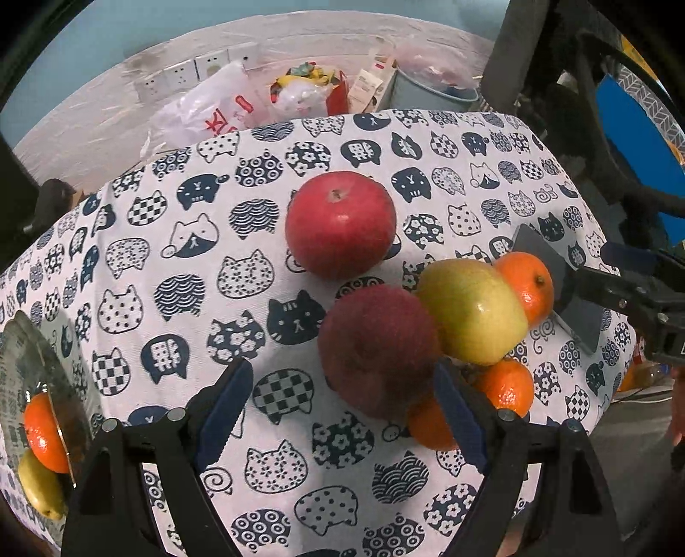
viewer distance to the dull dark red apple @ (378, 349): 11.7 cm
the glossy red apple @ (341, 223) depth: 14.4 cm
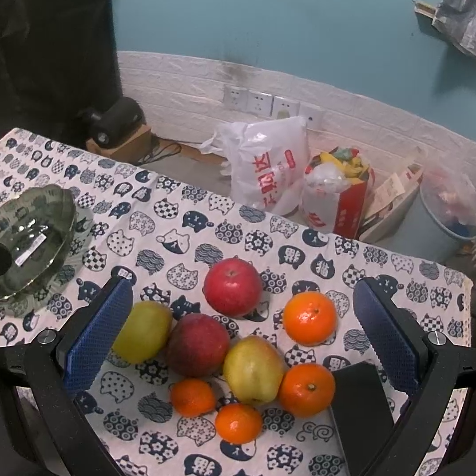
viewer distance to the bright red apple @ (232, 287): 29.8 cm
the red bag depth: 66.1 cm
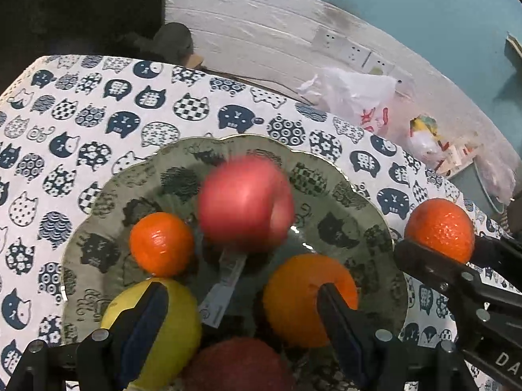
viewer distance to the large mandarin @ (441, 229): 9.8 cm
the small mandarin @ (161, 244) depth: 15.6 cm
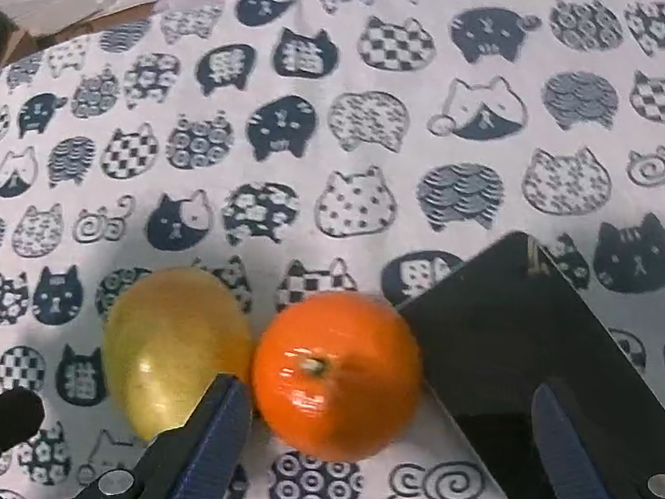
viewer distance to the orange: 16.1 cm
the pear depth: 16.0 cm
